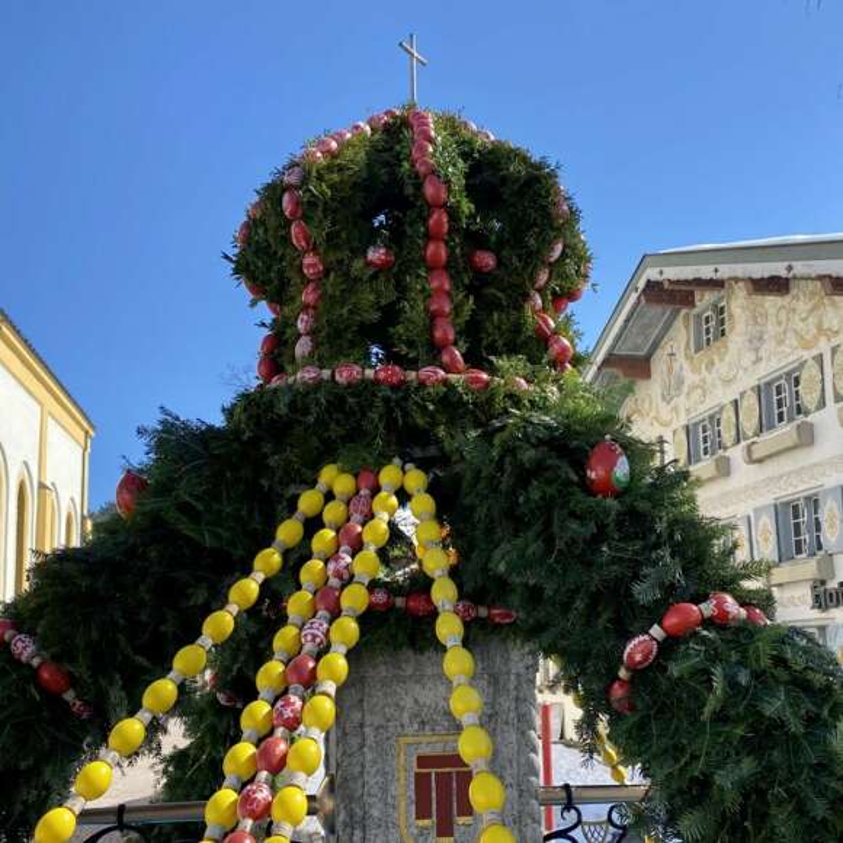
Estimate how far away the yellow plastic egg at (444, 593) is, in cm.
327.5
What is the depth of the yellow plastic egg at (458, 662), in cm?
307.9
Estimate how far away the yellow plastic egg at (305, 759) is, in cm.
288.5
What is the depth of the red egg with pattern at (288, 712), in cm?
304.3
